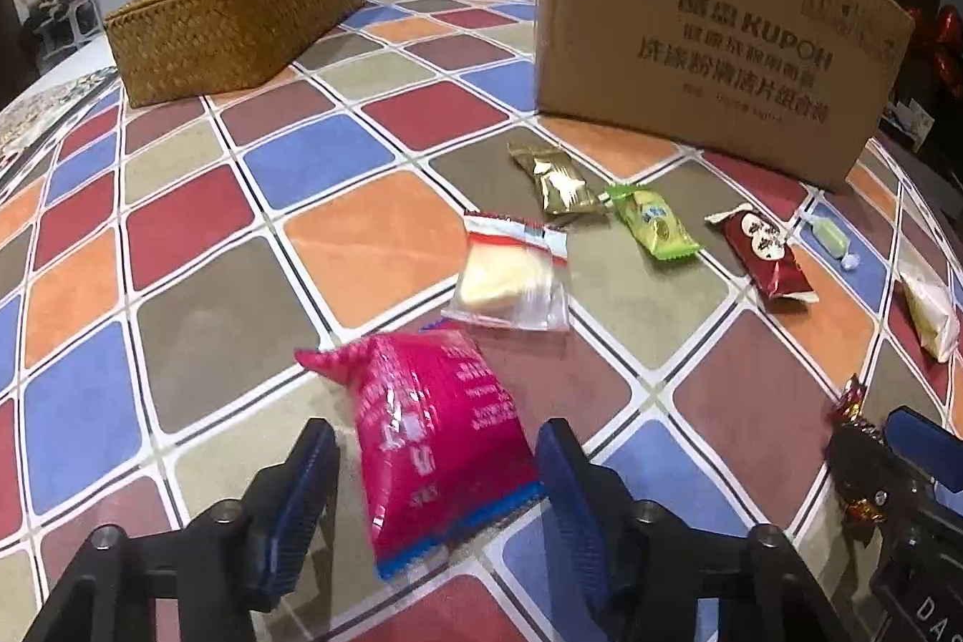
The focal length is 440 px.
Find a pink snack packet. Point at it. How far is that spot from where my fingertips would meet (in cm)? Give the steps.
Where the fingertips would meet: at (434, 429), depth ≈ 13.1 cm
Pink snack packet: at (437, 443), depth ≈ 9.4 cm
Ahead = object depth - fingertip depth = 9.4 - 13.1 = -3.7 cm
Right of the fingertips ≈ 0.1 cm
Down from the fingertips ≈ -0.6 cm
Total distance = sqrt(ahead^2 + right^2 + down^2) = sqrt((-3.7)^2 + 0.1^2 + (-0.6)^2) = 3.7 cm
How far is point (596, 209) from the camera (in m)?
0.172
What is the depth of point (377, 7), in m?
0.400
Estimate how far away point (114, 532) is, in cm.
6.2
